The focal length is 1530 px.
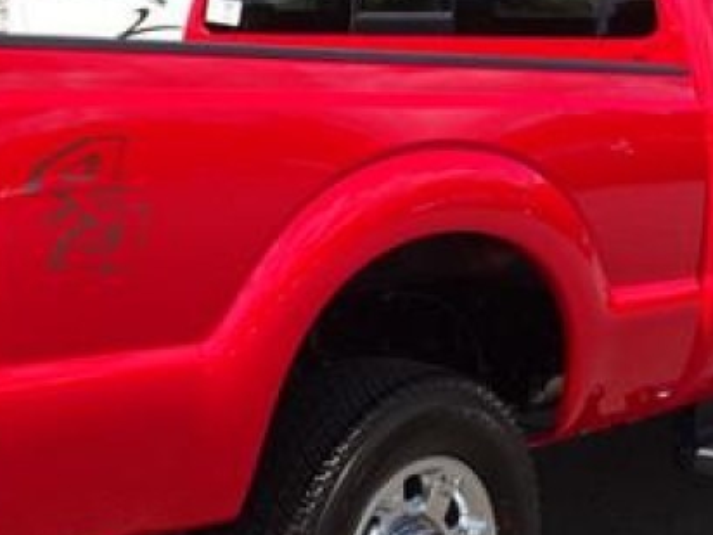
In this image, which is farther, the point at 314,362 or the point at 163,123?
the point at 314,362

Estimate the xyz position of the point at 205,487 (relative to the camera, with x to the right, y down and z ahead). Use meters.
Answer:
(-0.27, 0.39, 2.77)

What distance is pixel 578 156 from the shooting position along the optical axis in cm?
343

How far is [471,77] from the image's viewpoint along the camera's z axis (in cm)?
319

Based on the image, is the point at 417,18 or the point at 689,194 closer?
the point at 689,194

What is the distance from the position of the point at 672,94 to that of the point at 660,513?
180 centimetres

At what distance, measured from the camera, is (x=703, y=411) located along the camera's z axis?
4169 mm

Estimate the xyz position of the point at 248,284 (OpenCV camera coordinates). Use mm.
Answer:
(-195, 30, 2761)

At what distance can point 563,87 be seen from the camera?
3405 mm

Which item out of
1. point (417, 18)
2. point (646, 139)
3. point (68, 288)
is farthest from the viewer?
point (417, 18)

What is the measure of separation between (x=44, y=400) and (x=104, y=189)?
0.36 meters

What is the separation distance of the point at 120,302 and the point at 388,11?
2.19 m

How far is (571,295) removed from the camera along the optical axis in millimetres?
3456

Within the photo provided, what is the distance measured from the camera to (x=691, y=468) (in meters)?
4.11

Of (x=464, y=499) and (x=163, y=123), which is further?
(x=464, y=499)

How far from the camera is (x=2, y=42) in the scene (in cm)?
242

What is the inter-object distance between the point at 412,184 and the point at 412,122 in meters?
0.13

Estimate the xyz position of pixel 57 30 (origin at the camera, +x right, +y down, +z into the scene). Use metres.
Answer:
(-2.22, -1.76, 11.17)

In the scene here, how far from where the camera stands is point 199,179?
2.64 meters

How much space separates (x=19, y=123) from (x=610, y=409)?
184 cm

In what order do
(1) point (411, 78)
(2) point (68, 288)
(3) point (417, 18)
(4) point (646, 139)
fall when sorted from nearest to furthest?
(2) point (68, 288), (1) point (411, 78), (4) point (646, 139), (3) point (417, 18)

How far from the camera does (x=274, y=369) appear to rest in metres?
2.82

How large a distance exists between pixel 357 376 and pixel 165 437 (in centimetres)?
54
